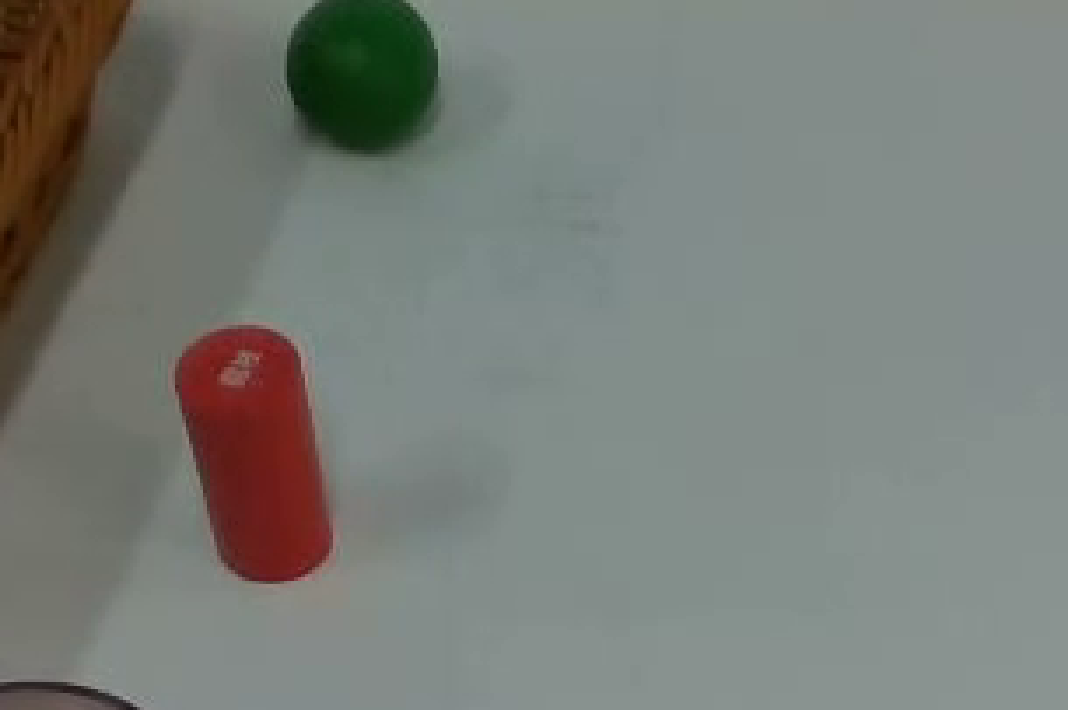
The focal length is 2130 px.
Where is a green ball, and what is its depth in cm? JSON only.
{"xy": [358, 57], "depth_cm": 60.6}
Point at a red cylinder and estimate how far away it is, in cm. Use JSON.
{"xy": [243, 389], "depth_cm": 47.7}
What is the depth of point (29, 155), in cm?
54.5
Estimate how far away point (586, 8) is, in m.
0.677
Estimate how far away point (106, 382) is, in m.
0.571
